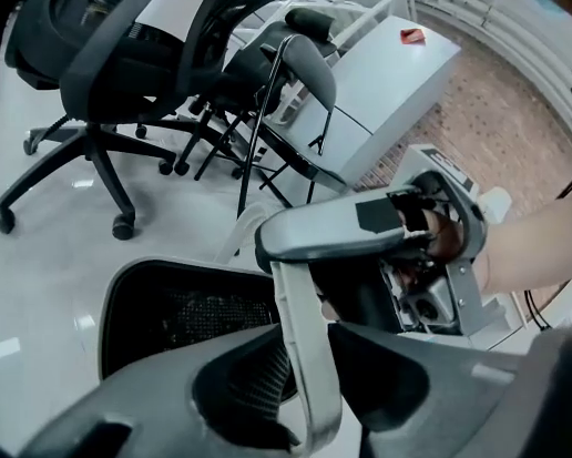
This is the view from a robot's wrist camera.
How far is pixel column 273, row 164 from me, looking through this camera?
117.5 centimeters
distance camera pixel column 324, row 246
9.8 centimeters
Check which of pixel column 289, row 265 and pixel column 248, row 138 is farther from the camera.
pixel column 248, row 138
